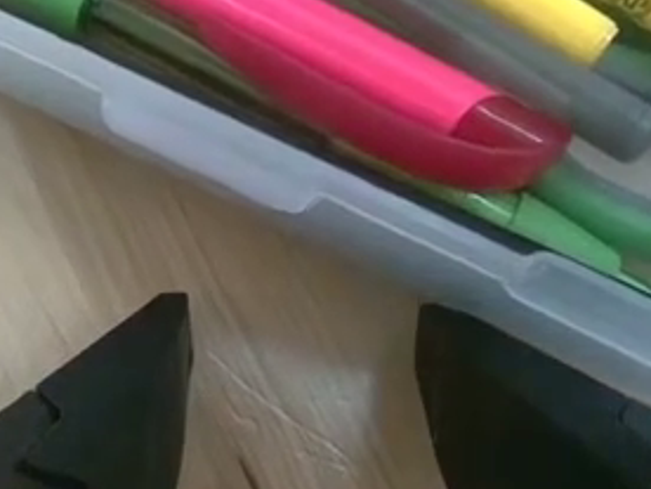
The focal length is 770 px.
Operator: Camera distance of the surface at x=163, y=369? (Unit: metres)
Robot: 0.084
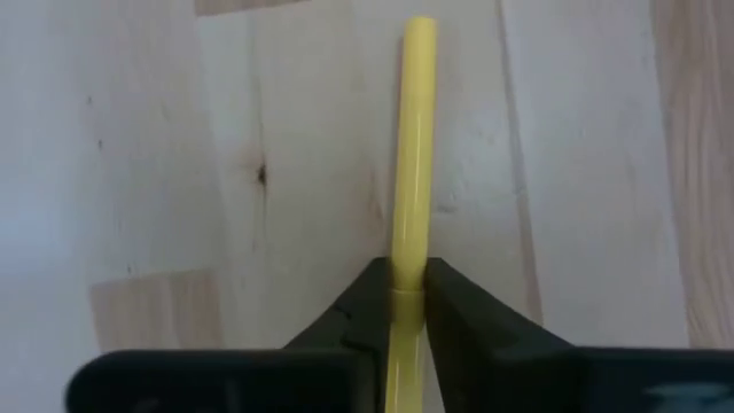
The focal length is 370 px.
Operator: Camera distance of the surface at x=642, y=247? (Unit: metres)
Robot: 0.096
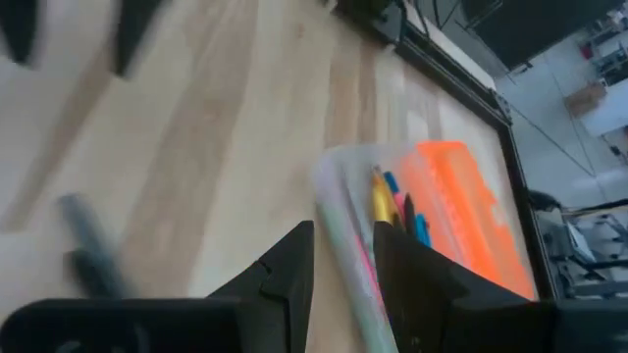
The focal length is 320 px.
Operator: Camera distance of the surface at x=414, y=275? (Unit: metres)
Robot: 0.073
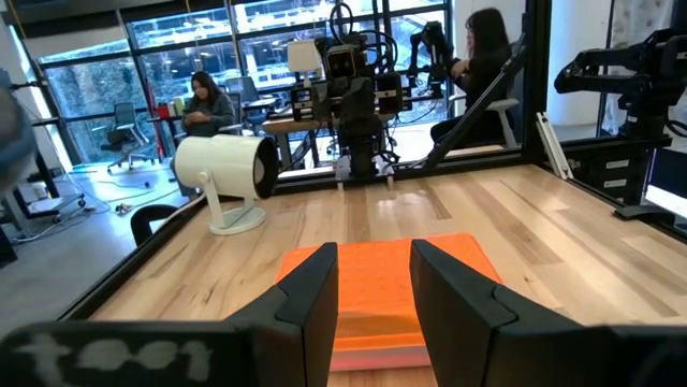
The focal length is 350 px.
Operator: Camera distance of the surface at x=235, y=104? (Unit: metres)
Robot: 3.424
